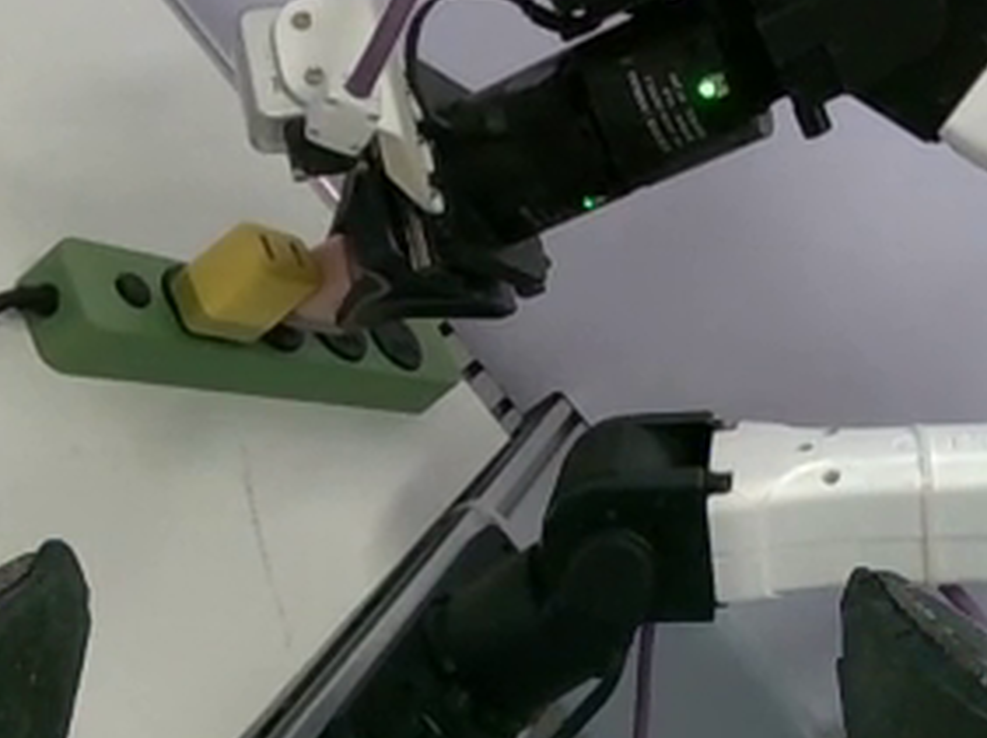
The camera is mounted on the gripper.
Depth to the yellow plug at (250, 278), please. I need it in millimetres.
535 mm
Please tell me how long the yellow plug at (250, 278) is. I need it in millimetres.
56 mm
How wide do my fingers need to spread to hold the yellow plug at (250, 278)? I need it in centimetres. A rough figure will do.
4 cm
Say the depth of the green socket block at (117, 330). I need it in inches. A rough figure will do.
20 in
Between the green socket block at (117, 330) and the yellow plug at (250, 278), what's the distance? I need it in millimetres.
54 mm
